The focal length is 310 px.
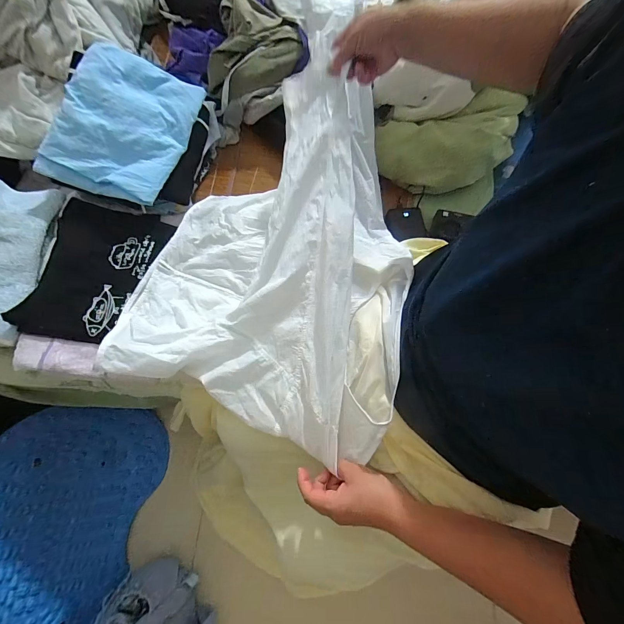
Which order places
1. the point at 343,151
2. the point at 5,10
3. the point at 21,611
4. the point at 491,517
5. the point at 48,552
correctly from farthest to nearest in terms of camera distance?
the point at 48,552 → the point at 21,611 → the point at 5,10 → the point at 343,151 → the point at 491,517

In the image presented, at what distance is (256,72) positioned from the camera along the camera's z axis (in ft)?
2.079

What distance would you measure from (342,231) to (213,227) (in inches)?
11.04

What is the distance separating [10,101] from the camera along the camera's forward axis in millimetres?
579

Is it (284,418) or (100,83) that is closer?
(284,418)

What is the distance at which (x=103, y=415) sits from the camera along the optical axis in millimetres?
832

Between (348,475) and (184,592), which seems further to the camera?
(184,592)

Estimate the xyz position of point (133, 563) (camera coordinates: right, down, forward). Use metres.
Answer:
(-0.475, 0.667, 0.821)

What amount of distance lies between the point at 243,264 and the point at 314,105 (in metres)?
0.275

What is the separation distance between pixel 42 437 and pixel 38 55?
79.8cm

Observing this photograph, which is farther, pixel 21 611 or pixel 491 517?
pixel 21 611

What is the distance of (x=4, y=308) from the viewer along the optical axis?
0.518 m

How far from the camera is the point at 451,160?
631mm

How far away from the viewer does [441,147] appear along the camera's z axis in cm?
62.0

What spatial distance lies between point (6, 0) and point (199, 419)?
80.4 cm

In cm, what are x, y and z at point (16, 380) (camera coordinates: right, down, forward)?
(-57.7, 13.3, 60.2)

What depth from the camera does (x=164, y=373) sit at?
463 mm

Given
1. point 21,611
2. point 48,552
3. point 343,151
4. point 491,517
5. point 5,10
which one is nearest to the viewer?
point 491,517

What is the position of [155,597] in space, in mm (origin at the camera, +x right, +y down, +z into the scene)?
(-360, 656, 708)

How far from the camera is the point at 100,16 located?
0.619m

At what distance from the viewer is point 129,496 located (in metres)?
0.867

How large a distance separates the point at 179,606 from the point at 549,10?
4.060 feet

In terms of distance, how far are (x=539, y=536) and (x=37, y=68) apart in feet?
3.568
